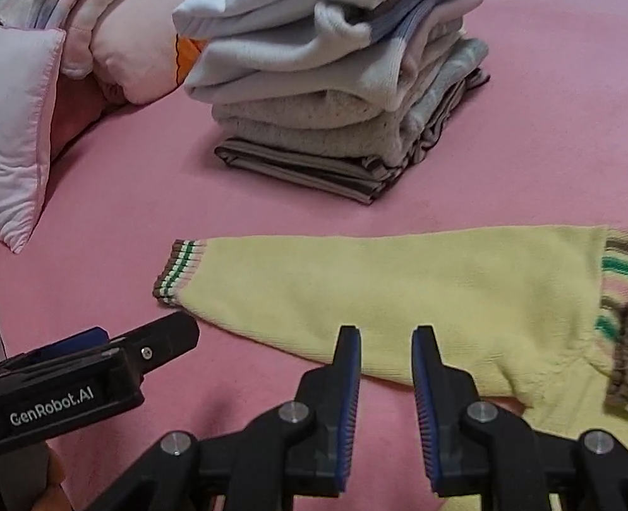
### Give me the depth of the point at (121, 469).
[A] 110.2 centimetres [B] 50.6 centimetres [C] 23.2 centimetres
[C] 23.2 centimetres

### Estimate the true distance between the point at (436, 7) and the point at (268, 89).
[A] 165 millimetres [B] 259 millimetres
[A] 165 millimetres

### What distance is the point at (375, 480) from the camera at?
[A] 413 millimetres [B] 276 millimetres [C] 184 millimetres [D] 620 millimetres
[C] 184 millimetres

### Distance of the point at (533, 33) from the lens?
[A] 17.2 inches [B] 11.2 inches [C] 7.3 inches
[A] 17.2 inches

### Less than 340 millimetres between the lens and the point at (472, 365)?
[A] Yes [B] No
[A] Yes

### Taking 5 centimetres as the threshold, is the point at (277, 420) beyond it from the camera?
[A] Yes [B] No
[A] Yes

